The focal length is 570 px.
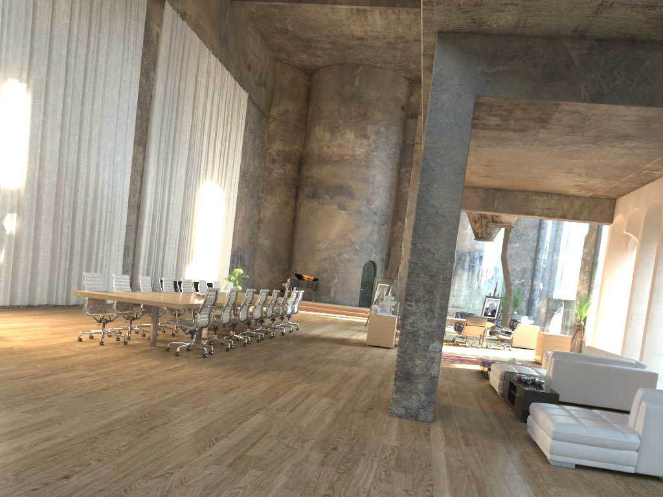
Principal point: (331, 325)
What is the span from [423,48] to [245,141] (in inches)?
774

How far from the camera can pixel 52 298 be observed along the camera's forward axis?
12.7 metres

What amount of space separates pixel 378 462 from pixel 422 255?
2.34 meters

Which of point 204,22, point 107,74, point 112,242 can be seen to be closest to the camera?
point 107,74

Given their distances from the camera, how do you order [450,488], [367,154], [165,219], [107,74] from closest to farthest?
1. [450,488]
2. [107,74]
3. [165,219]
4. [367,154]

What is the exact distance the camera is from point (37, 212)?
12.0m

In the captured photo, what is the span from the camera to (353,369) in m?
8.86

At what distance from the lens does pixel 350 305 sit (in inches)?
1076

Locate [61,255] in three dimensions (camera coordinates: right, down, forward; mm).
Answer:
(-6122, -1592, 12917)

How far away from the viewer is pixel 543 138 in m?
8.69

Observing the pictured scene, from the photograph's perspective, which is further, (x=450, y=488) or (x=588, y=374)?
(x=588, y=374)

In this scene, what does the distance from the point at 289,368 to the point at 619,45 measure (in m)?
5.44

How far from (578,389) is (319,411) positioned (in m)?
4.07

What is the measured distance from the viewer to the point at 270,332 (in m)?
11.8

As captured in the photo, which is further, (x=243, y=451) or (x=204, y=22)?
(x=204, y=22)

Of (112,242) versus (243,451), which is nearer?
(243,451)

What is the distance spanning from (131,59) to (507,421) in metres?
13.6

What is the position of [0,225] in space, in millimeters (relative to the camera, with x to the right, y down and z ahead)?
(-6398, -1934, 11014)

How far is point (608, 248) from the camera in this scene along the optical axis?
12672mm

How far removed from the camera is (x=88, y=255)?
14.0m

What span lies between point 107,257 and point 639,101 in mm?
12831

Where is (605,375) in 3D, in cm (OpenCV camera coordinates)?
(370, 68, 770)

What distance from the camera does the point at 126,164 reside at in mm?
15084
